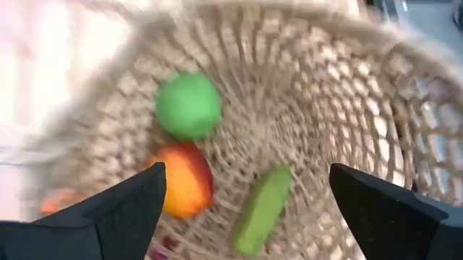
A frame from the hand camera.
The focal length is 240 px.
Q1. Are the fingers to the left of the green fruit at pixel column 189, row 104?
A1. No

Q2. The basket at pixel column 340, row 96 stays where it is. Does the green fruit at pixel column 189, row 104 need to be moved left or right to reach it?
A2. right

